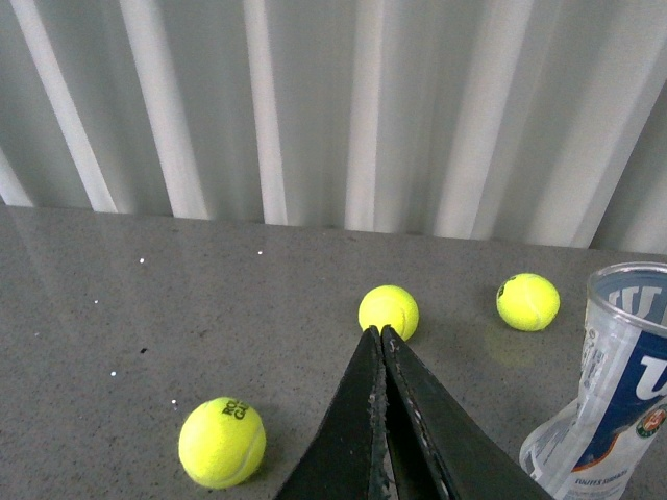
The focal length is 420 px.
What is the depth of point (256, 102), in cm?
56.8
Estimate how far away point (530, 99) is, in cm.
54.5
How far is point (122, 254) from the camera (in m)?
0.607
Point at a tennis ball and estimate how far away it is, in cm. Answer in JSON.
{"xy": [223, 438], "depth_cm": 31.0}
